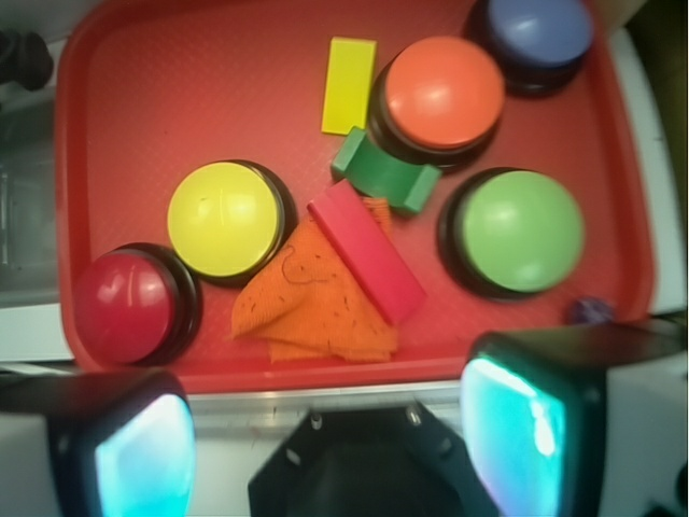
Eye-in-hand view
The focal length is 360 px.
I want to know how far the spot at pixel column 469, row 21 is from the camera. 23.7 centimeters
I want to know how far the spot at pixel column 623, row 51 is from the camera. 24.2 centimeters
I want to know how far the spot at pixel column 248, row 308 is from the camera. 21.3 centimeters
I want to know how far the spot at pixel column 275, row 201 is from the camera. 21.6 centimeters
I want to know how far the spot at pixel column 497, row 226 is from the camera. 20.5 centimeters
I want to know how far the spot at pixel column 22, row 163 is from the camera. 27.8 centimeters
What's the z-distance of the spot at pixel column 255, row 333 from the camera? 22.8 centimeters
